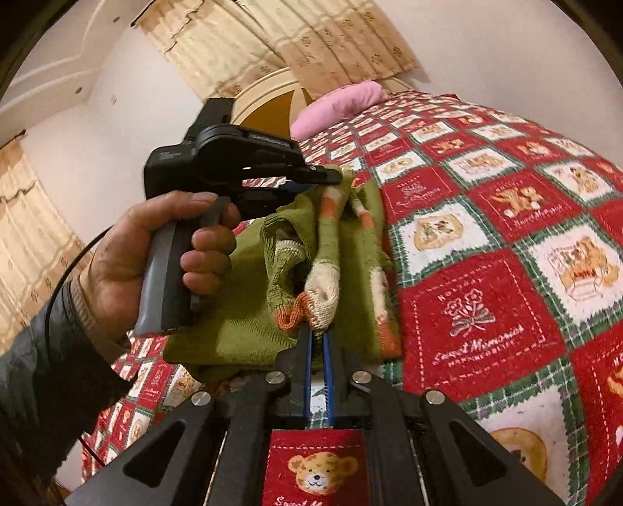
Input: In the actual world, the spot at (369, 66) is how far from the spot at (251, 121)? In inches, please. A rough figure will do. Tell me briefly.
Output: It's about 37 inches.
Input: Say the depth of the cloth at (233, 331). In inches, please. A rough figure will do. Tell me briefly.
Output: Roughly 6 inches.
Input: Which is the closer of the two, the spot at (412, 252) or the spot at (369, 66)? Tell me briefly.
Output: Pretty sure it's the spot at (412, 252).
Input: How much larger is the depth of the spot at (246, 197) than that of the spot at (375, 301)? In inches, please. A rough figure will do. Tell me briefly.
Output: I'd say 3 inches.
Input: Which is closest to the camera between the spot at (251, 121) and the spot at (217, 227)? Tell me briefly.
Output: The spot at (217, 227) is closer to the camera.
